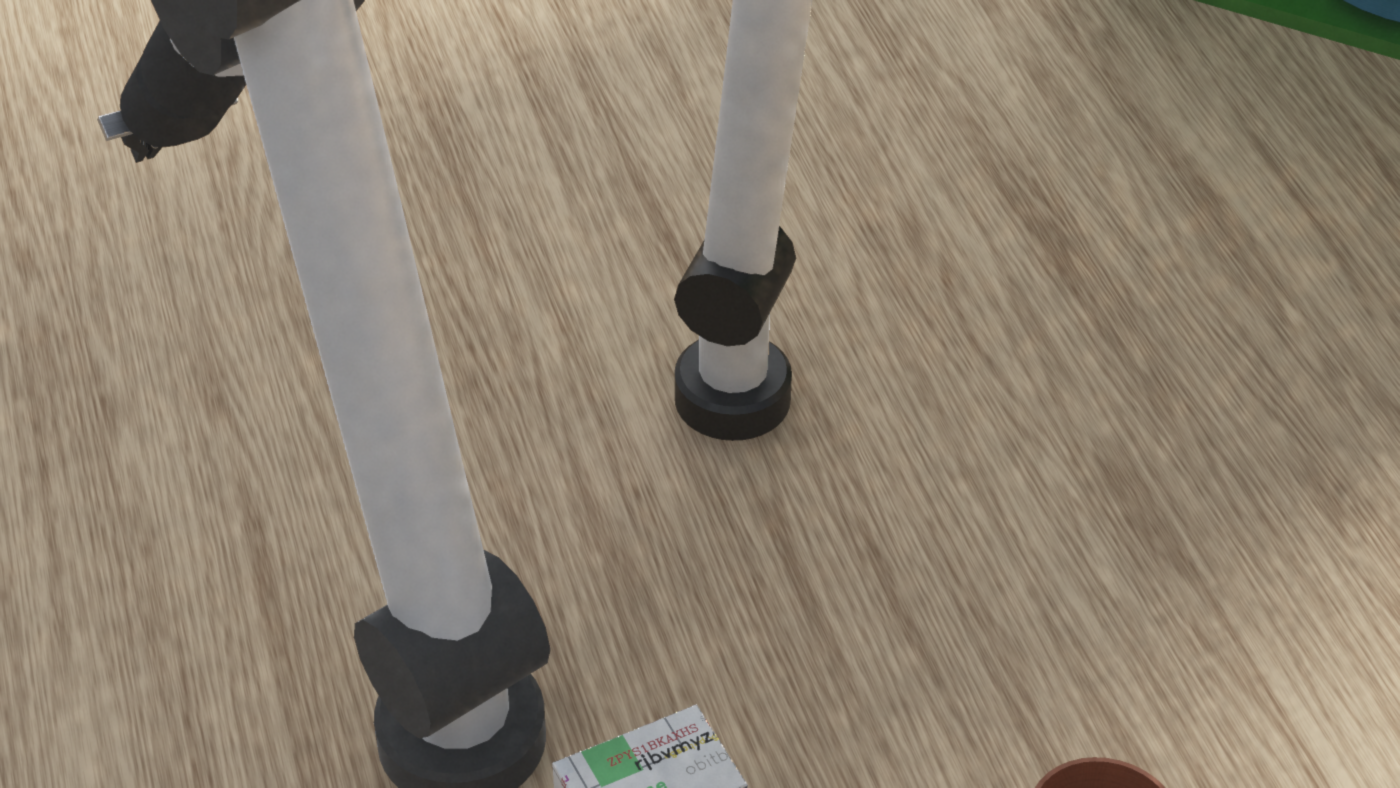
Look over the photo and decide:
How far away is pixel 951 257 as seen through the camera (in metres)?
1.85

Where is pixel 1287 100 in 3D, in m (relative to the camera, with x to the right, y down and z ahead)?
(0.494, -0.247, 1.994)

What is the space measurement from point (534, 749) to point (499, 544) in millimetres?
196

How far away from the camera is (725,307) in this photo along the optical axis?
162.1 centimetres

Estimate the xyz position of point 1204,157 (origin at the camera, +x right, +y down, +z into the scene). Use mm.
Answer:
(413, -194, 1940)

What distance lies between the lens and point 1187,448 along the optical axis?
1.71 m

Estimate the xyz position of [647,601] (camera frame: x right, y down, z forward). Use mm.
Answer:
(-36, 140, 1603)

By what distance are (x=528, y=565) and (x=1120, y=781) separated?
440 mm

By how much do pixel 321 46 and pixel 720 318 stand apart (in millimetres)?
505

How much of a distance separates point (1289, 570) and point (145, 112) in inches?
32.28

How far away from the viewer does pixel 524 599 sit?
1.43m

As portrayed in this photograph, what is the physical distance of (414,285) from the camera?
129.0 cm

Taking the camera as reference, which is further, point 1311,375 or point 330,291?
point 1311,375

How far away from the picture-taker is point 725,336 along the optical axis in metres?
1.64

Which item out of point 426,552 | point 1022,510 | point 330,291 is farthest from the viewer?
point 1022,510

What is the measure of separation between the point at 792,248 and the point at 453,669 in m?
0.42

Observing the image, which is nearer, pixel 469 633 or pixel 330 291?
pixel 330 291

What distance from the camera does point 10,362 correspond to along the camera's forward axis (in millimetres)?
1760

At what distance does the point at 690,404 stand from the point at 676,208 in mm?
248

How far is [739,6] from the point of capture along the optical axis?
1.46 meters

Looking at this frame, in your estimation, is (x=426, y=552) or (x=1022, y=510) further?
(x=1022, y=510)

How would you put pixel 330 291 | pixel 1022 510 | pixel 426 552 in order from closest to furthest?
pixel 330 291 < pixel 426 552 < pixel 1022 510

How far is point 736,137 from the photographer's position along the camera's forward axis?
1.53 meters
